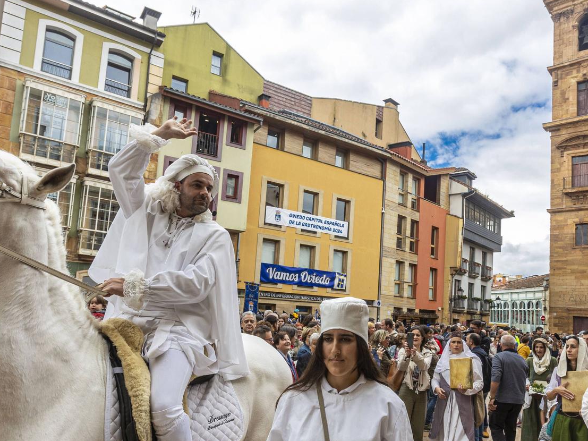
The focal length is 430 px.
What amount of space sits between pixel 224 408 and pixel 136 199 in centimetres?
132

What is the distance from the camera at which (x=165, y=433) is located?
82.1 inches

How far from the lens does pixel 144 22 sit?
1980 cm

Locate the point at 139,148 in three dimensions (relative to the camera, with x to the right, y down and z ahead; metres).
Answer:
(-0.81, -0.37, 2.46)

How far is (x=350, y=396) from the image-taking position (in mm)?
1981

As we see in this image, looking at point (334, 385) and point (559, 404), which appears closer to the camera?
point (334, 385)

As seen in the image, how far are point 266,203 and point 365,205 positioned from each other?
6007 mm

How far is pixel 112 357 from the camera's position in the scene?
2241 millimetres

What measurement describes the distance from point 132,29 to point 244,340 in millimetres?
16830

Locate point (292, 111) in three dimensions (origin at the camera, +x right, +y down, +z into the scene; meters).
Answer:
(0.07, -6.12, 25.90)

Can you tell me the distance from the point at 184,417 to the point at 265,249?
62.1ft

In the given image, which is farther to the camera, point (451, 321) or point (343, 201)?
point (451, 321)

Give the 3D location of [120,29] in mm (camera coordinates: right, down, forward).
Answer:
(-6218, -6855, 17318)

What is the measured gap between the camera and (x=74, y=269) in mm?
16202

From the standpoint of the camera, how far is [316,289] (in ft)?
70.7

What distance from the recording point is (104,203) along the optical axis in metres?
16.1

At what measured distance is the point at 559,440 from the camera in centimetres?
418

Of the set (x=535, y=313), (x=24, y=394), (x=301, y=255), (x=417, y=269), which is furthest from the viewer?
(x=535, y=313)

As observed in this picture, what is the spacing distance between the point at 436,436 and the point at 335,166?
61.5 feet

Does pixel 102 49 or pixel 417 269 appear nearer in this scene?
pixel 102 49

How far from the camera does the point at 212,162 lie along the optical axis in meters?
19.5

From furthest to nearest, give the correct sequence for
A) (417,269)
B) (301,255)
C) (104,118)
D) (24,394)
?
(417,269)
(301,255)
(104,118)
(24,394)

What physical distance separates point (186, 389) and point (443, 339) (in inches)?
435
